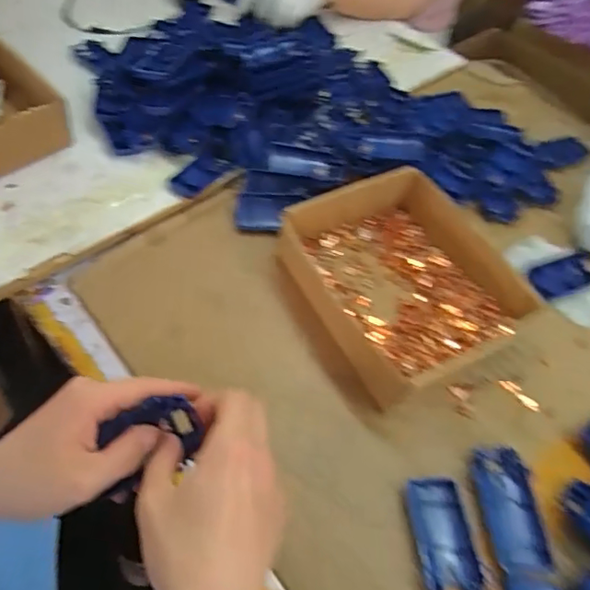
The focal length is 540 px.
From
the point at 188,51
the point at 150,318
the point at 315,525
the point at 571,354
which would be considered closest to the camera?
the point at 315,525

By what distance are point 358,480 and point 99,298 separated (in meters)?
0.306

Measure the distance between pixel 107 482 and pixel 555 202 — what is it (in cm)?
63.8

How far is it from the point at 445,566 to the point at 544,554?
8.1 cm

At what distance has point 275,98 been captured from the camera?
676mm

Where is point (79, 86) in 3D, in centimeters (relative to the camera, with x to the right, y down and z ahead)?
(-29.6, -28.8, 69.6)

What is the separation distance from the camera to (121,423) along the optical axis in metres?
0.355

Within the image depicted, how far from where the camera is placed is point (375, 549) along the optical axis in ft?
1.552

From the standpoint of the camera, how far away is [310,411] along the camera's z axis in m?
0.520

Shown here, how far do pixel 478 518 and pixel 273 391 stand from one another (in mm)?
198

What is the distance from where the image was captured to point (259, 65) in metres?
0.661

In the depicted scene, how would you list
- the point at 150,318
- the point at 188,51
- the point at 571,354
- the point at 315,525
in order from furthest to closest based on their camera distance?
the point at 188,51 → the point at 571,354 → the point at 150,318 → the point at 315,525

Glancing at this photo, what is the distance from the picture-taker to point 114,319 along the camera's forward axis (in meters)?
0.545

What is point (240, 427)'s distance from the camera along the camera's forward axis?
0.334 m

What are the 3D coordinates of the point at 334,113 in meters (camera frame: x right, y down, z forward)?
(0.055, -0.254, 0.750)

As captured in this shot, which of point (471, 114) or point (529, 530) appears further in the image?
point (471, 114)

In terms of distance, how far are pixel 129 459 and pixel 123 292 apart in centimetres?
25.5

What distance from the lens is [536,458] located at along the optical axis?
0.545 metres

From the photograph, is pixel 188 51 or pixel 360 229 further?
pixel 188 51

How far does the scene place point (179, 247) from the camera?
1.996 feet

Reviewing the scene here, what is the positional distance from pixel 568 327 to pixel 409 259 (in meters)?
0.179

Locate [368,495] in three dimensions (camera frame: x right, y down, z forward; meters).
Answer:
(0.060, 0.169, 0.494)

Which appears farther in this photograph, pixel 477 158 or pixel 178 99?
pixel 477 158
